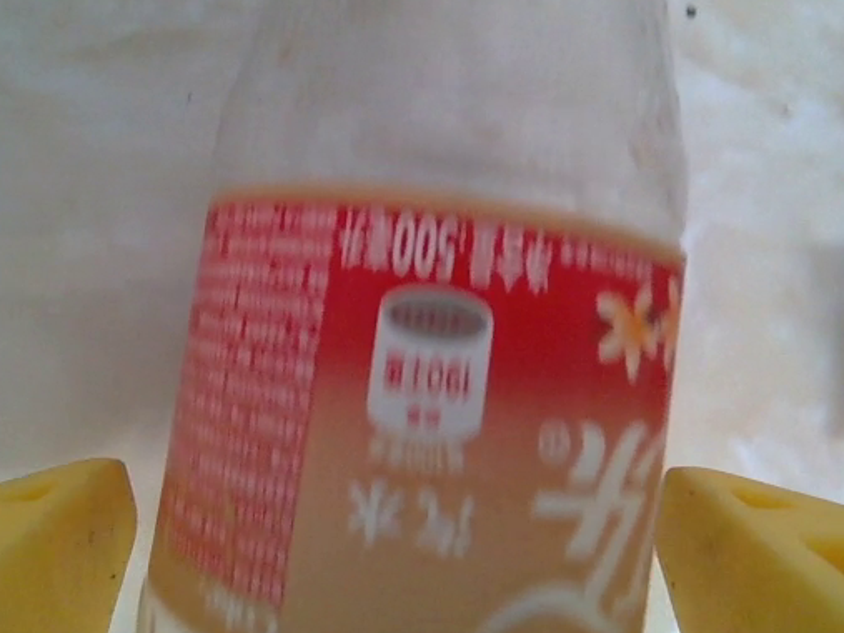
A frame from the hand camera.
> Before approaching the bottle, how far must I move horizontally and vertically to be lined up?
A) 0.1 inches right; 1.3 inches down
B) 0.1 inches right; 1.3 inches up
B)
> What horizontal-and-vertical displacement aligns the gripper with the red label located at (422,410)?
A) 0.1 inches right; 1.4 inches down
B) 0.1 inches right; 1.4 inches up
B)
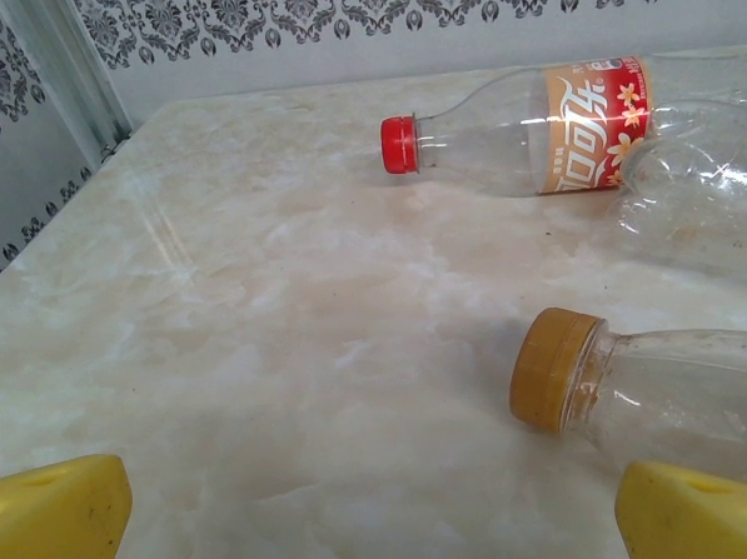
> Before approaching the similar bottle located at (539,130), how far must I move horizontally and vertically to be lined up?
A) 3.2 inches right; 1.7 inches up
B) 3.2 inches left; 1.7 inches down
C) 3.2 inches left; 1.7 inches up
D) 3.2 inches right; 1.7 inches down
A)
